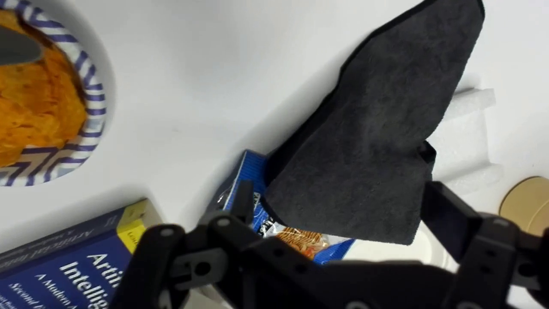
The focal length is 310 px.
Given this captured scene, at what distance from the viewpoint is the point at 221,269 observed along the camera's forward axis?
0.116 metres

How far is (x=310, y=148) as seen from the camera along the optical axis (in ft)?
0.971

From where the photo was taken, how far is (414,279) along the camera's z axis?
0.089m

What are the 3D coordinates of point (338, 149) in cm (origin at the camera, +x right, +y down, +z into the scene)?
(5.9, -0.6, 29.8)

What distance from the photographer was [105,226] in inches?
11.84

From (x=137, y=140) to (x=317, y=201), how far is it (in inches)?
7.15

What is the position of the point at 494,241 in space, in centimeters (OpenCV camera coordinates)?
(6.8, 2.7, 9.8)

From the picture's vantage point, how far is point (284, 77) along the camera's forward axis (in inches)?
12.31

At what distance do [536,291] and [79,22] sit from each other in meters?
0.325

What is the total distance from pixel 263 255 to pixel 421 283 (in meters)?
0.045

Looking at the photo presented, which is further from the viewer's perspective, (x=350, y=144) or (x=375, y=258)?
(x=375, y=258)

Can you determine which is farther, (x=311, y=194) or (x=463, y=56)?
(x=463, y=56)

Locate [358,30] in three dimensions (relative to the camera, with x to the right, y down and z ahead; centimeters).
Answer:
(8.2, -12.5, 31.3)

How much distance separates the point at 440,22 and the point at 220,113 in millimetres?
235

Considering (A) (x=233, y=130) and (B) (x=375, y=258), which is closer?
(A) (x=233, y=130)

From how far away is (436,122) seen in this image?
0.336m

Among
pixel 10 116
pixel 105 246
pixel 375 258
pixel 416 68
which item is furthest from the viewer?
pixel 375 258

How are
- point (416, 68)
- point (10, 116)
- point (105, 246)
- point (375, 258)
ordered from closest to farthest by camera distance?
point (10, 116) < point (105, 246) < point (416, 68) < point (375, 258)

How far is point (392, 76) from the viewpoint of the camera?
1.016 ft

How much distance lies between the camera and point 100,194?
12.34 inches

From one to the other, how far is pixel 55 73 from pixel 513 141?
1.767 feet

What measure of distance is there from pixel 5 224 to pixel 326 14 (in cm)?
36.6

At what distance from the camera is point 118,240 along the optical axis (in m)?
0.292
